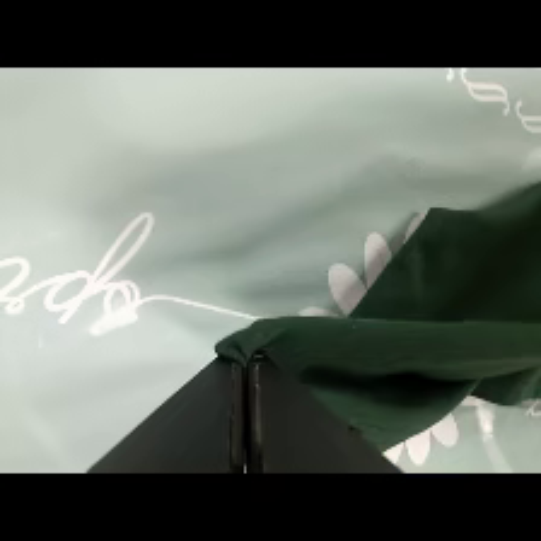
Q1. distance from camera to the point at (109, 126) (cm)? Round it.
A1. 18 centimetres

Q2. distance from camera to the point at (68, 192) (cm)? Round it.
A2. 18 centimetres

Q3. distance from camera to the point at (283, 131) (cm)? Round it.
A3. 21 centimetres

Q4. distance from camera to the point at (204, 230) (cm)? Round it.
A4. 21 centimetres

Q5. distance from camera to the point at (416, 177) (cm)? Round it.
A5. 24 centimetres

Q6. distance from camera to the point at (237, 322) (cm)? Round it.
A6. 22 centimetres

